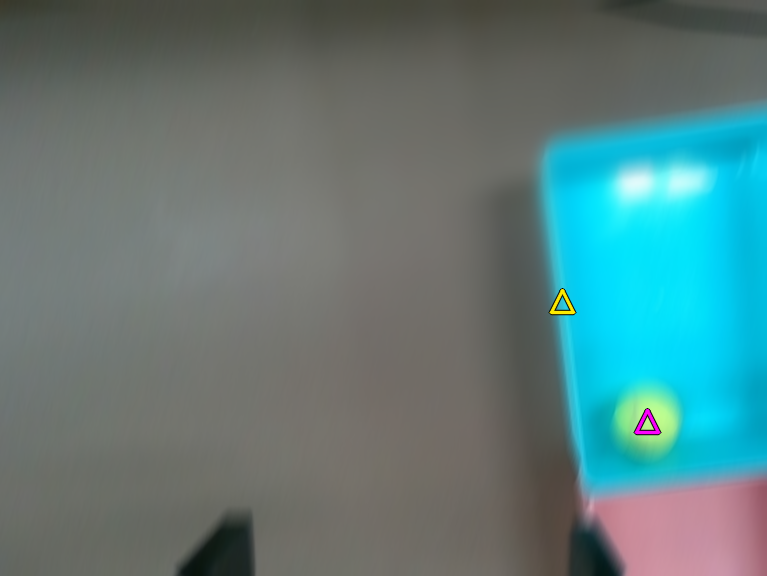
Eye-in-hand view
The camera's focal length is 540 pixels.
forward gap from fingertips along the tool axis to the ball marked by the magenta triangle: 0.37 m
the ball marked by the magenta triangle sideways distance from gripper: Right by 0.21 m
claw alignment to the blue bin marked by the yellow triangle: Right by 0.11 m, up by 0.05 m
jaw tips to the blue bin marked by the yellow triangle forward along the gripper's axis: 0.33 m
